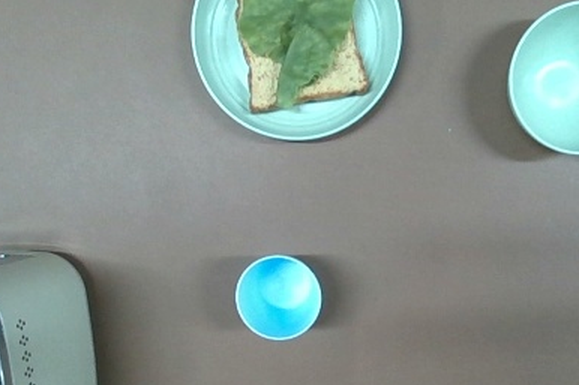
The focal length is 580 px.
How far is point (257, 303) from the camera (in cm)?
58.3
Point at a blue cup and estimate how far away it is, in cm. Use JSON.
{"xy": [276, 291], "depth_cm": 59.7}
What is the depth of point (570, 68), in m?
0.555
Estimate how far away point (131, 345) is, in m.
0.616
